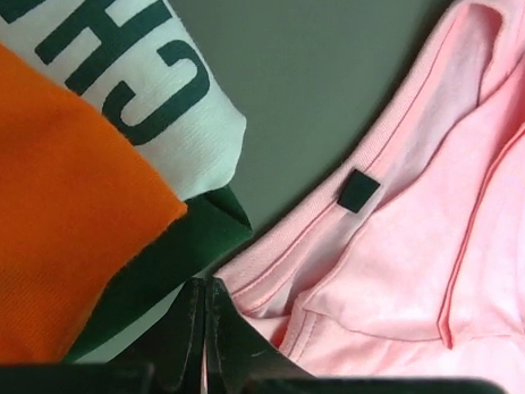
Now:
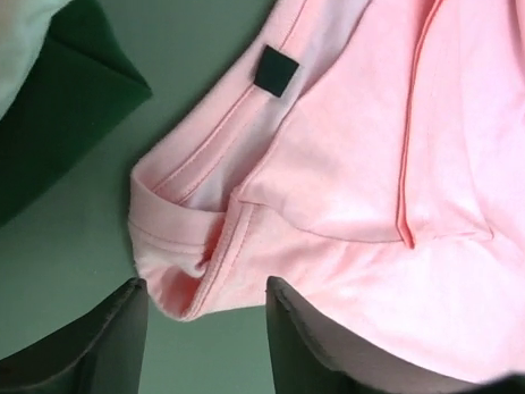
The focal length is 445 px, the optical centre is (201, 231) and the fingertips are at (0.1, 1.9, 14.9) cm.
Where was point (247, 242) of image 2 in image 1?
[306, 352]
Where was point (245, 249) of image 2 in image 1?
[303, 358]
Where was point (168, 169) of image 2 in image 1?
[245, 281]
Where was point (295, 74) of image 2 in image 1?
[375, 193]
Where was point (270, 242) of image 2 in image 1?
[323, 345]
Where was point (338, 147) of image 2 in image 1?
[400, 256]
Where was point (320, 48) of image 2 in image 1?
[400, 167]
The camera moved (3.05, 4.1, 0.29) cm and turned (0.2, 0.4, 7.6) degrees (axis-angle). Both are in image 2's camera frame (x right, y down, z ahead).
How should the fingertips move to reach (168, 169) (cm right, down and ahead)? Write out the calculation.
In image 1: (245, 281)
Lens distortion: small
Without the rotation = (245, 281) rotated by (-0.2, -0.4, -7.6) degrees = (248, 276)
Shift in y = 276 - 169 = 107 px
Pixels from centre = 276 - 231 = 45 px
Depth = (focal length · move down - pixels from centre · move ahead) / shift = (445 · 4.1 - 45 · 0.29) / 107 = (1824.5 - 13.05) / 107 = 1811.45 / 107 = 16.9 cm
Right of the camera = (x - centre x) · depth / focal length = (168 - 201) · 16.9 / 445 = -1.3 cm
Down from the camera = (y - centre y) · depth / focal length = (169 - 231) · 16.9 / 445 = -2.4 cm
Offset = (right, down, depth) - fingertips = (-1.3, -2.4, 16.9) - (0.1, 1.9, 14.9) = (-1.4, -4.3, 2.0) cm
Between the fingers? no
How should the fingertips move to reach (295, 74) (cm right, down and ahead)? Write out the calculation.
In image 1: (375, 193)
Lens distortion: small
Without the rotation = (375, 193) rotated by (-0.2, -0.4, -7.6) degrees = (365, 172)
Shift in y = 172 - 74 = 98 px
Pixels from centre = 172 - 231 = -59 px
Depth = (focal length · move down - pixels from centre · move ahead) / shift = (445 · 4.1 - (-59) · 0.29) / 98 = (1824.5 - (-17.11)) / 98 = 1841.61 / 98 = 18.8 cm
Right of the camera = (x - centre x) · depth / focal length = (295 - 201) · 18.8 / 445 = 4.0 cm
Down from the camera = (y - centre y) · depth / focal length = (74 - 231) · 18.8 / 445 = -6.6 cm
Offset = (right, down, depth) - fingertips = (4.0, -6.6, 18.8) - (0.1, 1.9, 14.9) = (3.9, -8.5, 3.9) cm
Between the fingers? no
